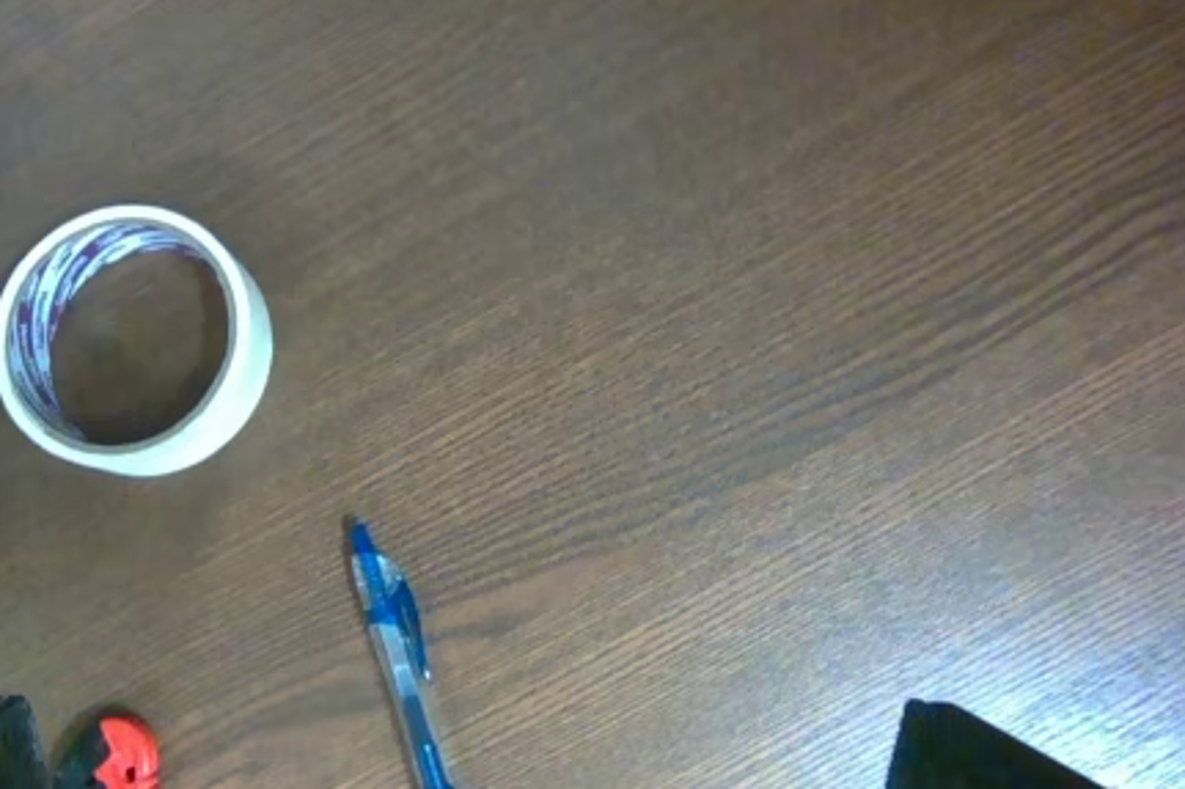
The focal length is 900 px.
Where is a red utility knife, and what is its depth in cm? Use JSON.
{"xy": [108, 776], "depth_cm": 28.6}
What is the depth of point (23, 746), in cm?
9.1
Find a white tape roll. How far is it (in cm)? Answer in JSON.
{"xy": [127, 229], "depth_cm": 31.1}
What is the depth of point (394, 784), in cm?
28.7
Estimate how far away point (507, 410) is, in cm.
30.6
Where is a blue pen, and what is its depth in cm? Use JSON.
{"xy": [389, 603], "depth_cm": 29.1}
